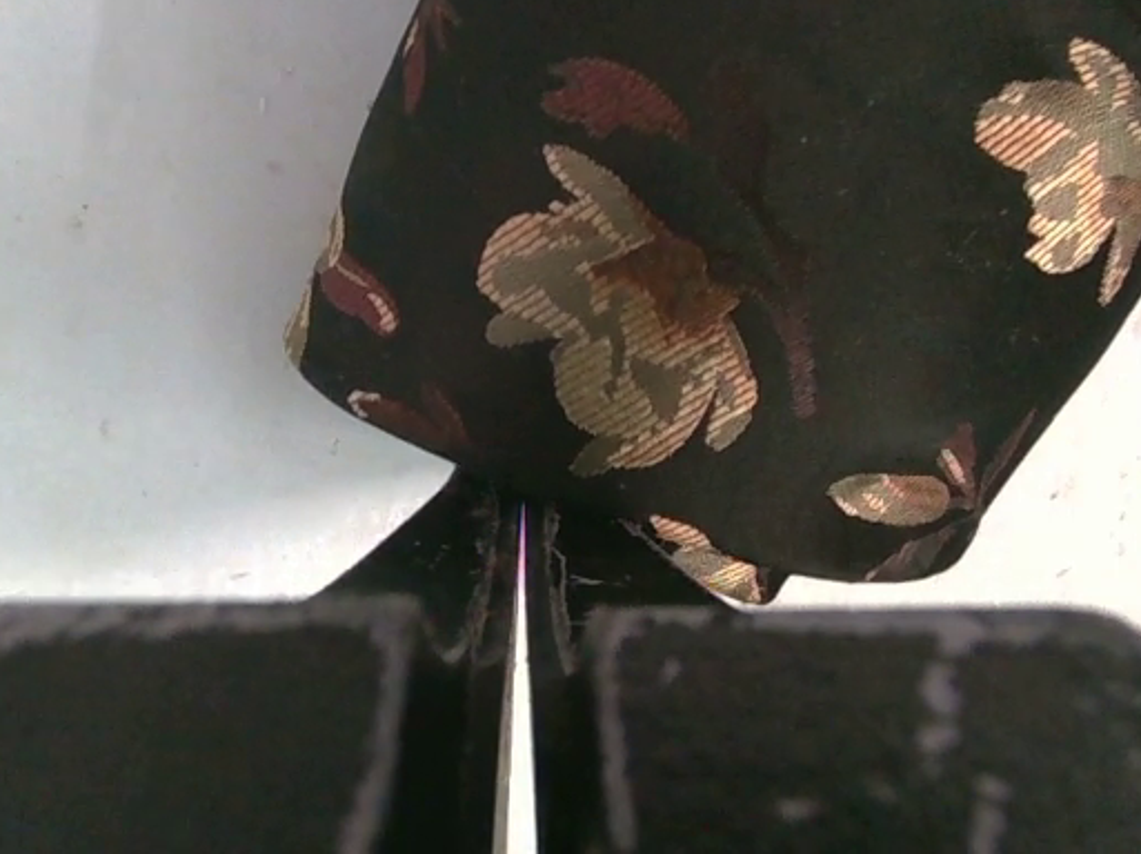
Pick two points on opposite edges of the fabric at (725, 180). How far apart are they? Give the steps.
Actual size ≈ 7.8 cm
Edges: (409, 26), (1095, 360)
Size in pixels = sqrt((1095 - 409)^2 + (360 - 26)^2) = 763 px
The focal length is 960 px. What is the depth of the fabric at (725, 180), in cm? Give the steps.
Distance from the camera = focal length * actual size / size in pixels = 960 * 7.8 / 763 = 9.8 cm
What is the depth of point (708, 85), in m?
0.089
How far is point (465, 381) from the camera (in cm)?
9.9
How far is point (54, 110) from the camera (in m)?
0.121
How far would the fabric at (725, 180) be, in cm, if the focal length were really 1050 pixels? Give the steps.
Distance from the camera = focal length * actual size / size in pixels = 1050 * 7.8 / 763 = 10.7 cm
